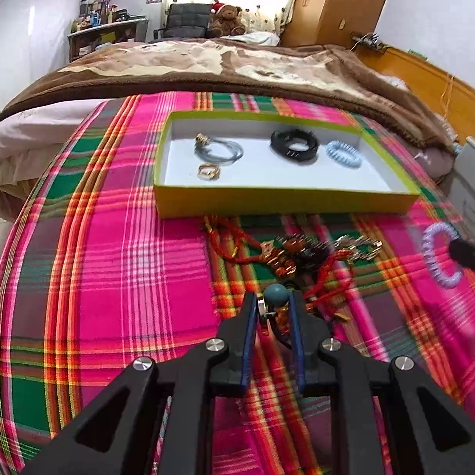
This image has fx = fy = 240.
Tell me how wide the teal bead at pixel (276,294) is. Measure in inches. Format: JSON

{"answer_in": 0.5}

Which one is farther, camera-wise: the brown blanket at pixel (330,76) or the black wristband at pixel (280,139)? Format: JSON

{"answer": "brown blanket"}

